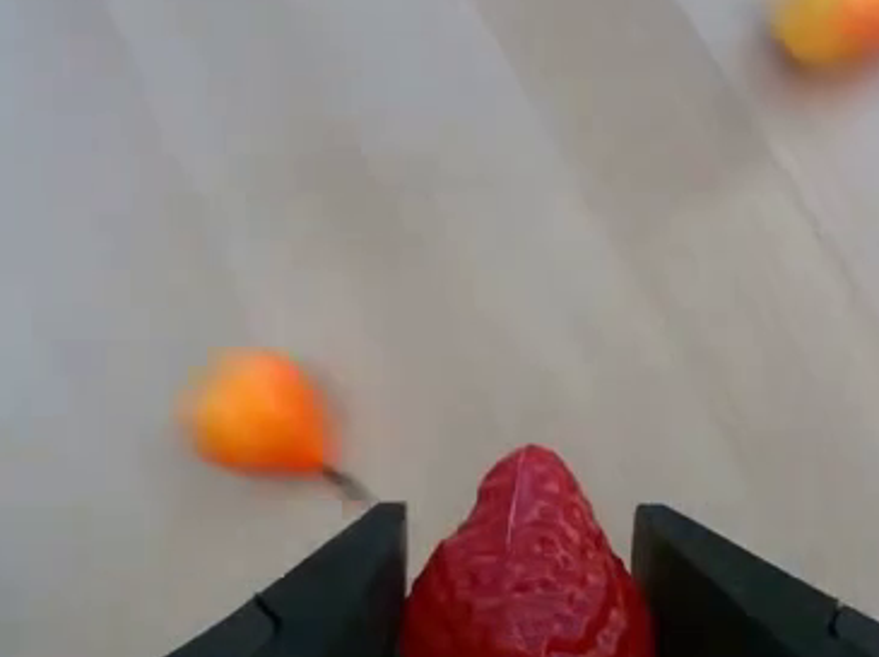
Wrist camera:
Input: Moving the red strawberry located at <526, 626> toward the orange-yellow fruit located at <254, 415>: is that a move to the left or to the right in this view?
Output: left
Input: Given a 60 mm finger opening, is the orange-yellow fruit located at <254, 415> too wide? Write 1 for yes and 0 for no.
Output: 0
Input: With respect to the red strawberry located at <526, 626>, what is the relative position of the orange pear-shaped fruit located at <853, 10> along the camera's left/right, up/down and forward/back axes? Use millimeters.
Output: right 85, up 115, forward 92
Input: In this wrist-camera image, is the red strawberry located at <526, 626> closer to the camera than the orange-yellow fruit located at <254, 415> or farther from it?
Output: closer
